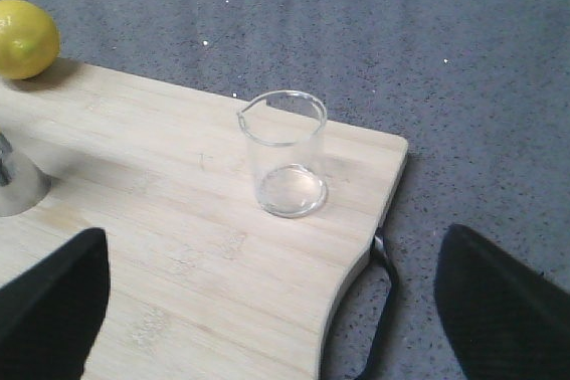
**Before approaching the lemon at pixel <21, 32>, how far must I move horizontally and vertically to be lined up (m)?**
The offset is 0.199 m to the left and 0.005 m up.

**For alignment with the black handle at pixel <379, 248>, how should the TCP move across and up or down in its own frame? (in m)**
To line the gripper up with the black handle at pixel <379, 248> in its own frame, it should move 0.057 m to the right and 0.090 m down.

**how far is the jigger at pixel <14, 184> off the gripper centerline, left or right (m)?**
Close to 0.162 m to the left.

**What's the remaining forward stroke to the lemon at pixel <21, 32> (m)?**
0.294 m ahead.

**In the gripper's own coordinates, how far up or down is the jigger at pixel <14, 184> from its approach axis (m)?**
The up/down move of the end effector in its own frame that lines it up with the jigger at pixel <14, 184> is 0.068 m down.

